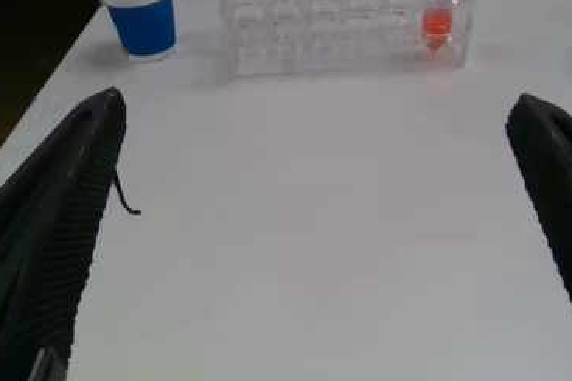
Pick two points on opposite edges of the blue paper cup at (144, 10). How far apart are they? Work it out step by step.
True span ≈ 6.2 cm
Endpoints: (110, 13), (171, 8)
Span in the image = sqrt((171 - 110)^2 + (13 - 8)^2) = 61 px
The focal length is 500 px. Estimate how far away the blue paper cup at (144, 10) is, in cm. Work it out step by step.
Depth = focal length * true span / span in the image = 500 * 6.2 / 61 = 50.8 cm
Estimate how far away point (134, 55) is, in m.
0.553
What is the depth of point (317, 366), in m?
0.272
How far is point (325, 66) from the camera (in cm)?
50.6
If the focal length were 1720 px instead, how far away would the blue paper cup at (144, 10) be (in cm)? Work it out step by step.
Depth = focal length * true span / span in the image = 1720 * 6.2 / 61 = 174.8 cm
